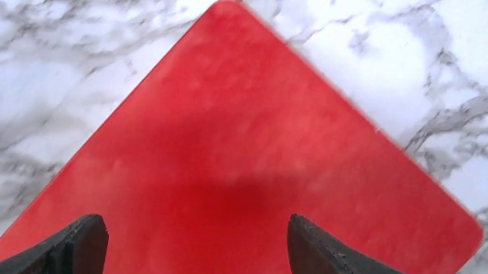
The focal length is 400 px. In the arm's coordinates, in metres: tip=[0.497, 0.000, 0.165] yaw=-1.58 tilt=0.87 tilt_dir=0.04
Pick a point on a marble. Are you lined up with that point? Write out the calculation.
Marble: pixel (5, 42)
Where the gripper would land if it went straight down: (208, 205)
Gap right in the image ≈ -0.156 m
Gap up in the image ≈ 0.118 m
Image right, in the arm's axes = (cos(yaw), sin(yaw)) = (cos(-1.58), sin(-1.58)) = (-0.009, -1.000)
Image up, in the arm's axes = (-sin(yaw), cos(yaw)) = (1.000, -0.009)
Move = gap right × image right + gap up × image up = -0.156 × (-0.009, -1.000) + 0.118 × (1.000, -0.009) = (0.119, 0.155) m
Target = tip + move = (0.497, 0.000) + (0.119, 0.155) = (0.616, 0.155) m
Distance to move = √(0.119² + 0.155²) = 0.195 m
Lined up (within 0.02 m)? 0.195 ≥ 0.02, so no
